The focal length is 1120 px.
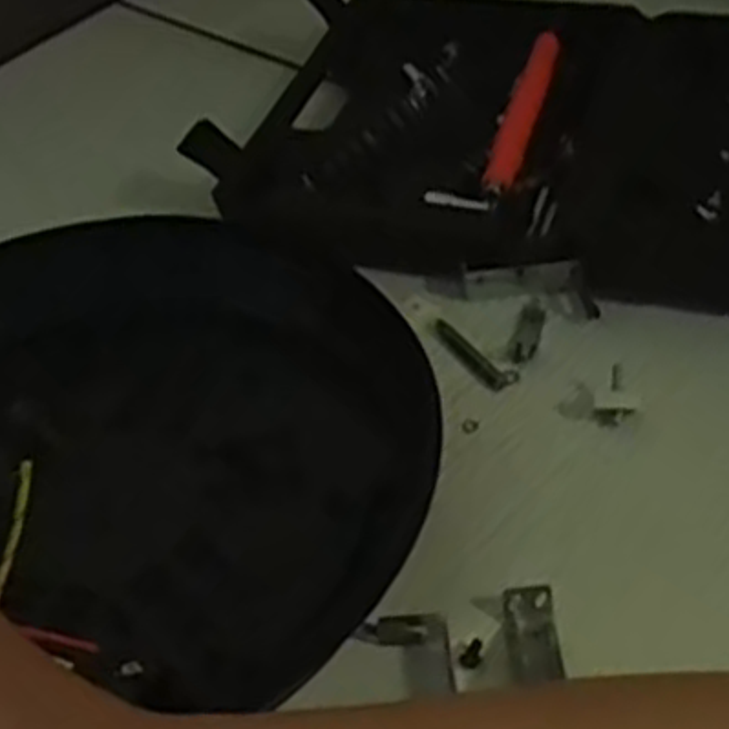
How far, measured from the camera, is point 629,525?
406 mm

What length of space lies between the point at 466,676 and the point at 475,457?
9.8cm

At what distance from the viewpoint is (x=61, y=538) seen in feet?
1.37

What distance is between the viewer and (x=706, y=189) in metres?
0.53

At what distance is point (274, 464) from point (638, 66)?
304mm

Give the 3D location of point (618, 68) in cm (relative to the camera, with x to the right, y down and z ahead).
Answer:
(13.1, -15.2, 58.5)

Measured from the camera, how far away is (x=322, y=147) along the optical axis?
56.0 centimetres

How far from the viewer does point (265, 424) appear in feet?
1.46

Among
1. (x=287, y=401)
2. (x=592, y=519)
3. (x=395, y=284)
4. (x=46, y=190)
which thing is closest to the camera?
(x=592, y=519)

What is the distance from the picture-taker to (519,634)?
0.37m

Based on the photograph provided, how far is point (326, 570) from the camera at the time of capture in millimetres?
388

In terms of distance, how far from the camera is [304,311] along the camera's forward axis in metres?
0.49

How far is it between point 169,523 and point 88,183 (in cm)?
24.2

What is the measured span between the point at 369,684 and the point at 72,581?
11.5cm

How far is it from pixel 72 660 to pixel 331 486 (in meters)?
0.11

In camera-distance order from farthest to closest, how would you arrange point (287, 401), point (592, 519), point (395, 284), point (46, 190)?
point (46, 190) → point (395, 284) → point (287, 401) → point (592, 519)

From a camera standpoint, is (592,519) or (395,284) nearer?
(592,519)

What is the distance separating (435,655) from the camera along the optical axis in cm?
37.0

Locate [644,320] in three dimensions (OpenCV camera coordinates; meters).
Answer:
(0.118, -0.018, 0.469)

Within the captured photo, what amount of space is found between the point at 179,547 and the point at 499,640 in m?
0.12

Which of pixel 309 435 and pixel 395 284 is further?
pixel 395 284

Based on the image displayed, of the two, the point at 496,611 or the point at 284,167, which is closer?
the point at 496,611

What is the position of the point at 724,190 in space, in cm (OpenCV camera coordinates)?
(16.7, -8.1, 51.9)
